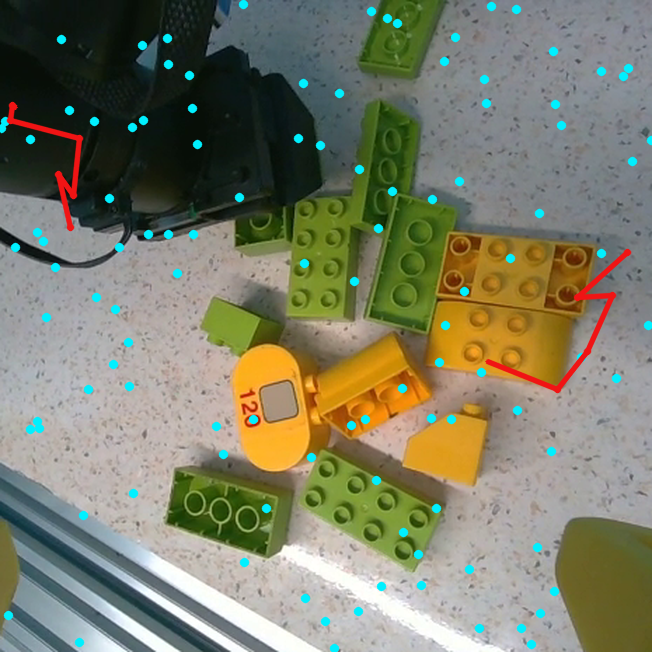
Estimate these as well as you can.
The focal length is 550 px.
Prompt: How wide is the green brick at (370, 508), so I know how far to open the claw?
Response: 0.032 m

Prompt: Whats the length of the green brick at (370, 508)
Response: 0.063 m

